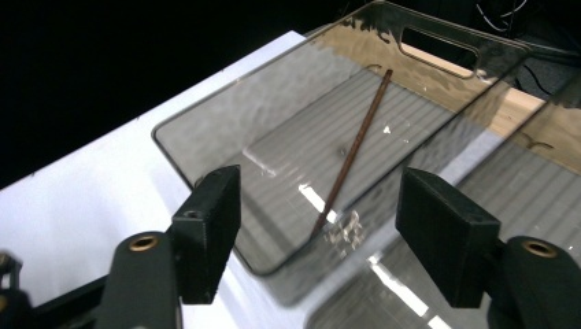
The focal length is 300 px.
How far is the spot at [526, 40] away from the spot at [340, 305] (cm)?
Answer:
around 165.4 centimeters
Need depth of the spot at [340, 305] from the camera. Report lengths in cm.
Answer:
around 14.6 centimeters
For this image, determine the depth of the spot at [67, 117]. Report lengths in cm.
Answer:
around 43.8 centimeters
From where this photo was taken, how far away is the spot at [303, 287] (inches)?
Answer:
around 7.6 inches
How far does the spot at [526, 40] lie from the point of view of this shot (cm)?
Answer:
around 129.5 centimeters
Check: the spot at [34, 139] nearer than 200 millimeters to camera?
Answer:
no
